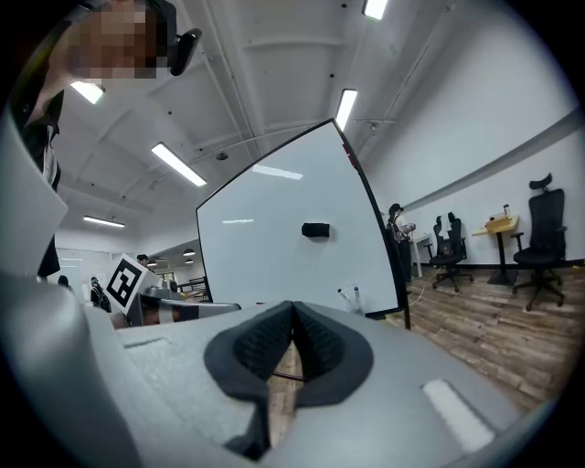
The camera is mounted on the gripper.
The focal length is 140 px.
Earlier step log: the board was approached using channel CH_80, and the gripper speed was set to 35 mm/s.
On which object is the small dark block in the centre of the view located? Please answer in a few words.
On the whiteboard
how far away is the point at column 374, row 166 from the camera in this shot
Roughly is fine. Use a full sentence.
The camera's distance to the point at column 374, row 166 comes out to 11 feet.
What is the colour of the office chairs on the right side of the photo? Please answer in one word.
Black
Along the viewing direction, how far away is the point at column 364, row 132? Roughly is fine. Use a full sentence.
Looking through the camera, the point at column 364, row 132 is about 8 feet away.
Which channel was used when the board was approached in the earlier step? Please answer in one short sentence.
The channel used was CH_80.
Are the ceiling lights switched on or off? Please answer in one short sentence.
The ceiling lights are switched on.
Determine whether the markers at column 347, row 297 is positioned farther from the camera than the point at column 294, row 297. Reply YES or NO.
NO
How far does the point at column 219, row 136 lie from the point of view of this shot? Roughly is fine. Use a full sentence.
The point at column 219, row 136 lies at roughly 7 feet from the camera.
